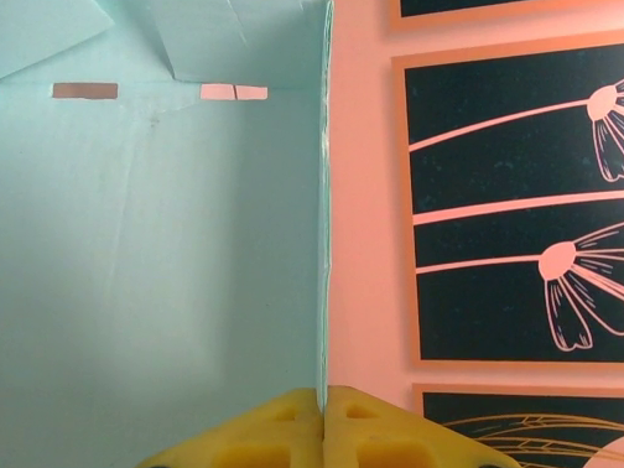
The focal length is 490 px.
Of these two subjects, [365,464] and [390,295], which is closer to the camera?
[365,464]

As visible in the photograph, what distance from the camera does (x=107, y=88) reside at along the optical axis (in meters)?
0.129

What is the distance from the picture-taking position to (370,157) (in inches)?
18.56

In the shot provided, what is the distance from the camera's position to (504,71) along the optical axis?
425mm

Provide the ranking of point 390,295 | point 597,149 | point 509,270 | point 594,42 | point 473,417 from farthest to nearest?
point 473,417 → point 390,295 → point 509,270 → point 597,149 → point 594,42

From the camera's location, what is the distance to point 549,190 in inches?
17.78

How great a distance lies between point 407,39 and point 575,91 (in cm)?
15.1

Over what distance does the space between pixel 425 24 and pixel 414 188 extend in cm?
14.8

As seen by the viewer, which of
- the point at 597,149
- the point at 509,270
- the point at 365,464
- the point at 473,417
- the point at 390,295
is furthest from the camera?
the point at 473,417

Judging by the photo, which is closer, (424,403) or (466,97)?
(466,97)

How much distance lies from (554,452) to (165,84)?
0.593 meters

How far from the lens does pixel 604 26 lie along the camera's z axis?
1.308 feet

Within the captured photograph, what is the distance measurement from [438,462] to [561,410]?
55.1 cm

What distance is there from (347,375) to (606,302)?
279 millimetres

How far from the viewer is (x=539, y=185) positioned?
45.2 cm

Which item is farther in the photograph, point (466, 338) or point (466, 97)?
point (466, 338)

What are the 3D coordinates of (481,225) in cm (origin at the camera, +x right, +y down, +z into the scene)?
(16.4, -0.8, 47.6)

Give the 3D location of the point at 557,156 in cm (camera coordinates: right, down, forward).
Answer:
(22.2, -7.0, 44.0)

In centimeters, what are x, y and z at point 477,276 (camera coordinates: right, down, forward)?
(16.7, 4.3, 49.4)

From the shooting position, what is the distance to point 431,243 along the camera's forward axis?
1.611ft

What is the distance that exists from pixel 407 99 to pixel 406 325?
23.5 centimetres

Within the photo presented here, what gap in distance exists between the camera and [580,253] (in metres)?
0.466

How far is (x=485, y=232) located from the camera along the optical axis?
476 millimetres
